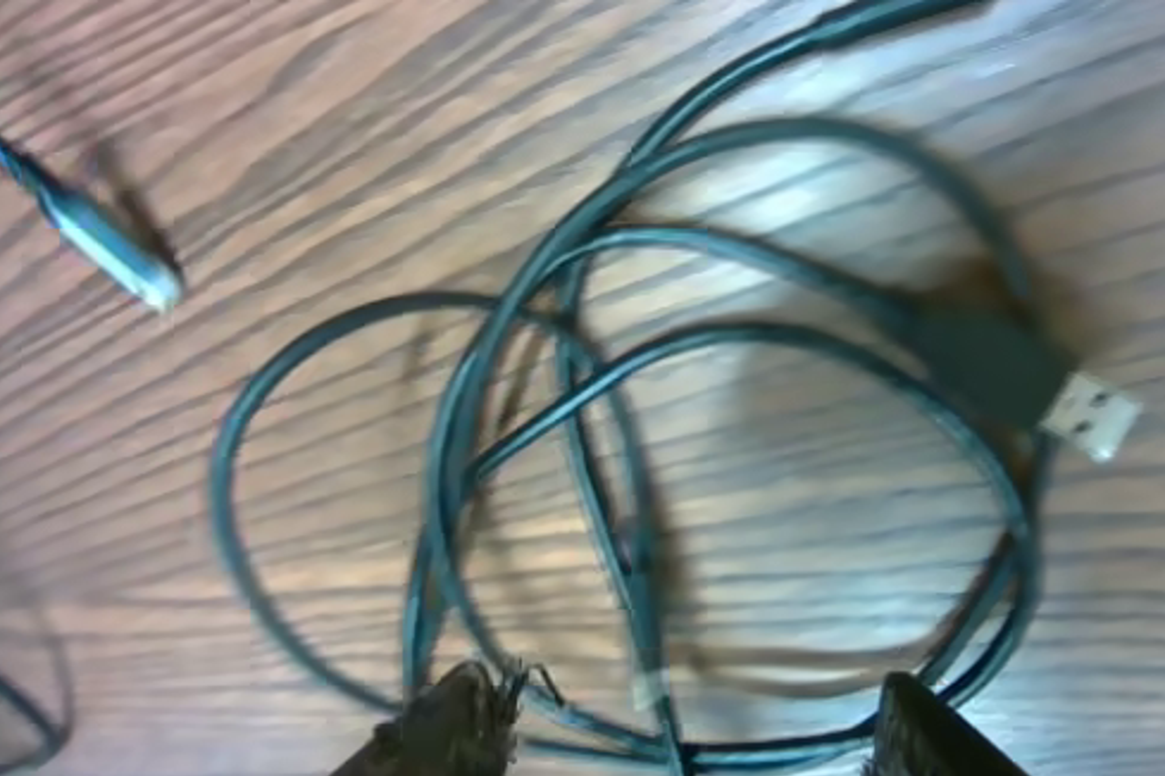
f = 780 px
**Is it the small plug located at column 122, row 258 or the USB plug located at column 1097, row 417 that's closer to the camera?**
It's the USB plug.

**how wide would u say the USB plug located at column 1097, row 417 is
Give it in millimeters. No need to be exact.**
Probably around 16 millimeters.

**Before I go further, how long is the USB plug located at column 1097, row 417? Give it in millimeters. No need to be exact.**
I'd guess 45 millimeters.

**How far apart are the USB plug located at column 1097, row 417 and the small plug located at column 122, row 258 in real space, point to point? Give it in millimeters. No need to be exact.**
~234 millimeters

